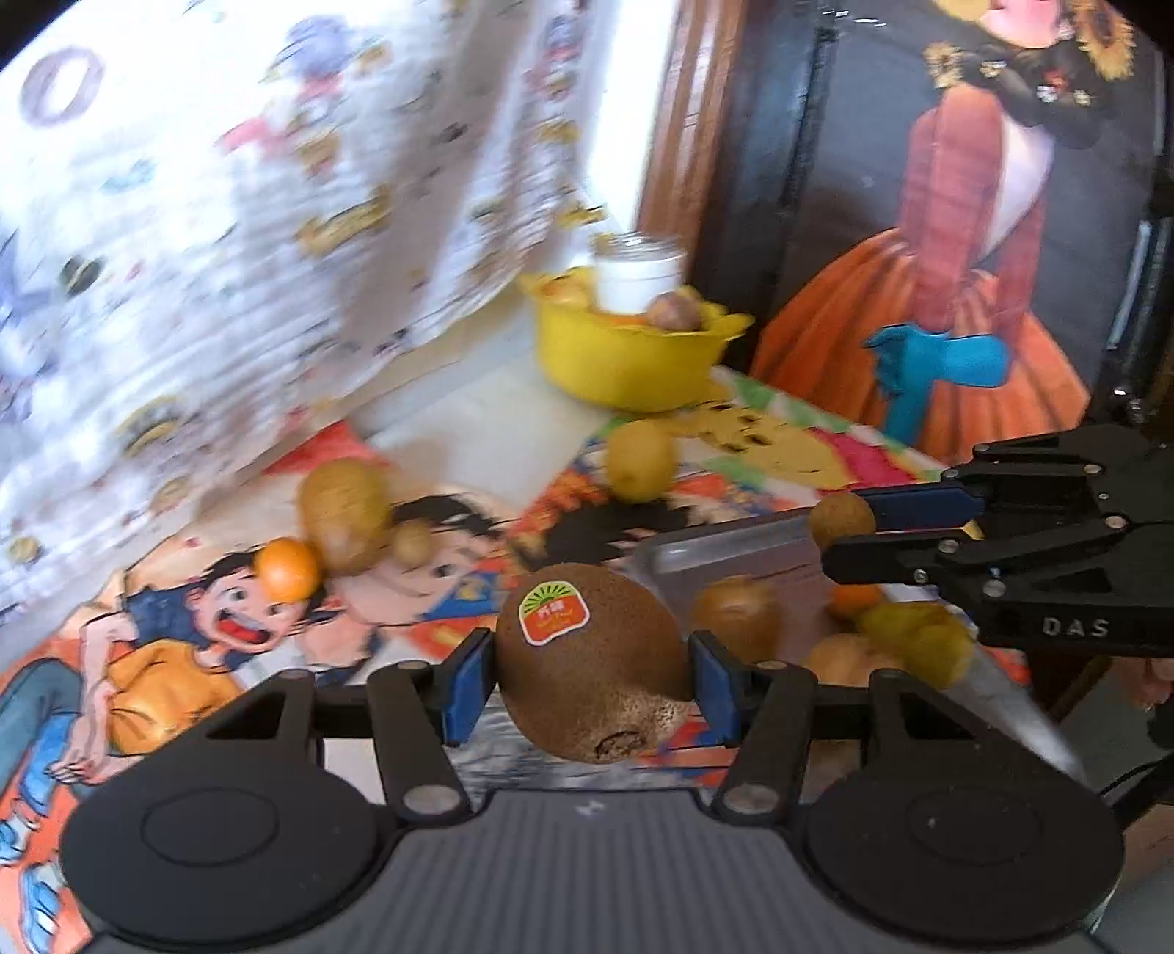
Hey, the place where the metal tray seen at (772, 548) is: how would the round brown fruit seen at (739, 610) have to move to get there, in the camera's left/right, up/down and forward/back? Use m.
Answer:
right: 0.053 meters, up: 0.022 meters, forward: 0.108 meters
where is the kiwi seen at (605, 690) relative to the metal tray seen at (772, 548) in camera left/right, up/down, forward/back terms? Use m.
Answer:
left: 0.121 meters, down: 0.017 meters, back: 0.233 meters
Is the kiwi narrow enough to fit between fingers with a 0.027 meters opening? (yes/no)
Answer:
no
